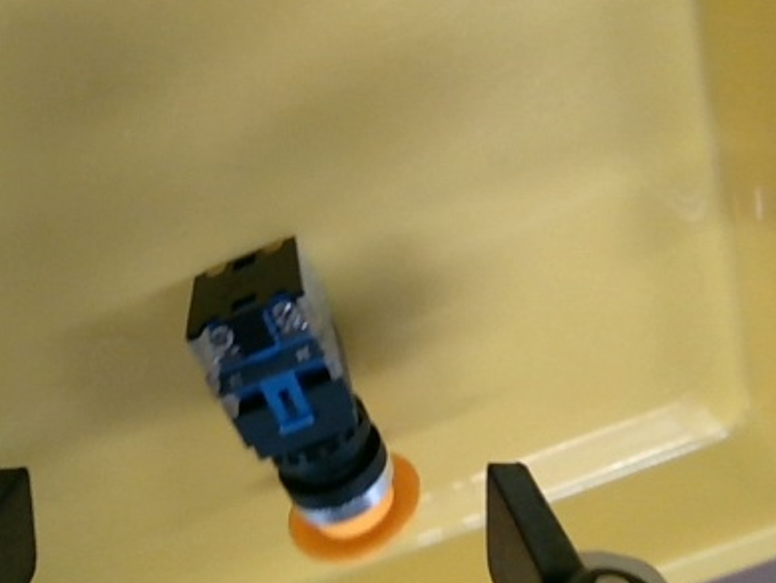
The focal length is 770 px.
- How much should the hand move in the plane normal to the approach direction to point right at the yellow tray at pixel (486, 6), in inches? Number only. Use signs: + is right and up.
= (2.1, 4.0)
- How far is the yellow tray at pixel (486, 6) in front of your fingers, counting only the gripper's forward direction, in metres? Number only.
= 0.030
